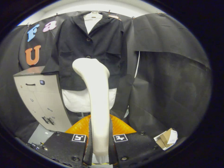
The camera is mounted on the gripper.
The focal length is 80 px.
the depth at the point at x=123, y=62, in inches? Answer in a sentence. Seen from the camera, the point at x=123, y=62 lies at a depth of 19 in.
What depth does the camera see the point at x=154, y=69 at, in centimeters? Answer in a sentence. Along the camera's viewing axis, the point at x=154, y=69 is 70 cm out.
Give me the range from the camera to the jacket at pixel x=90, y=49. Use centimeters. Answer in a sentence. The range from the camera to the jacket at pixel x=90, y=49 is 34 cm.
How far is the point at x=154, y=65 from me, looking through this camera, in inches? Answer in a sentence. The estimated depth of the point at x=154, y=65 from the camera is 27 in.
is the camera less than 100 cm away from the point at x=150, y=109 yep
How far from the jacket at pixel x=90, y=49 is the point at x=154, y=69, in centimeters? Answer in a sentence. The jacket at pixel x=90, y=49 lies at a distance from the point at x=154, y=69 of about 67 cm.
